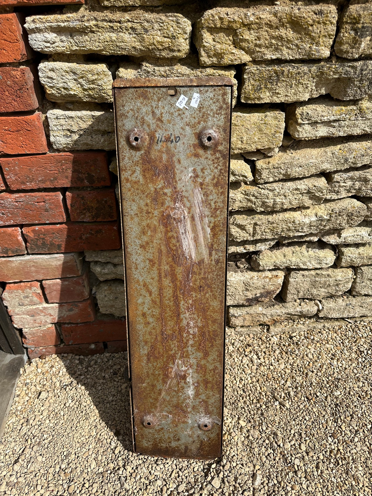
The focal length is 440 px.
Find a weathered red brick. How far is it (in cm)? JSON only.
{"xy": [71, 237], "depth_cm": 106.0}
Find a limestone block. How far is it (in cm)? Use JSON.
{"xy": [111, 34], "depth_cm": 86.0}
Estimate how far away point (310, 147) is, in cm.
103.8
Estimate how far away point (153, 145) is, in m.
0.815
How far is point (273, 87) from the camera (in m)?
0.932
